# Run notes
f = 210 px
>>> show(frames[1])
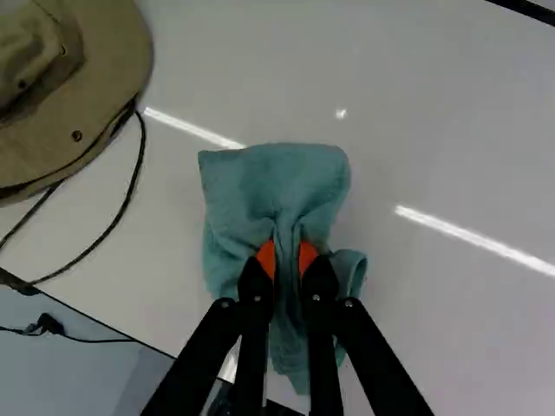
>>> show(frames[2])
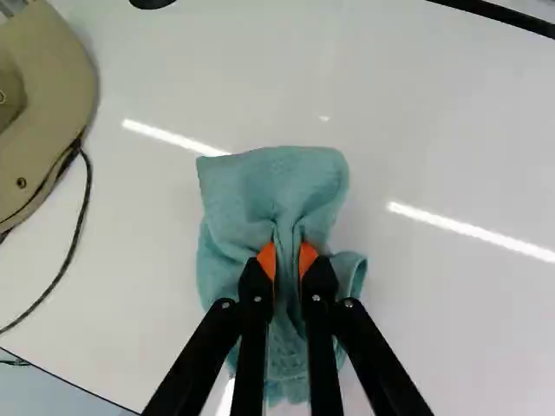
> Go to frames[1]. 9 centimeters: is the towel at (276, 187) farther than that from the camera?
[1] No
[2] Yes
[2] Yes
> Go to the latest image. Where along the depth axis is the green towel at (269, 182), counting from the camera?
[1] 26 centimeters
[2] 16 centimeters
[2] 16 centimeters
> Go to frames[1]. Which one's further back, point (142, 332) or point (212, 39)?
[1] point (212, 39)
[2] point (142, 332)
[1] point (212, 39)
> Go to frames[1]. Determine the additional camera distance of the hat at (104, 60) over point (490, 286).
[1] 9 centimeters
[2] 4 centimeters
[2] 4 centimeters
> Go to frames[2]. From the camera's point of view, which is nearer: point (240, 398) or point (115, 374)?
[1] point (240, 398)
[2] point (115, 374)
[1] point (240, 398)
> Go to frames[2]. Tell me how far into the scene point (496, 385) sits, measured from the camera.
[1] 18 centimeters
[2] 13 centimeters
[1] 18 centimeters
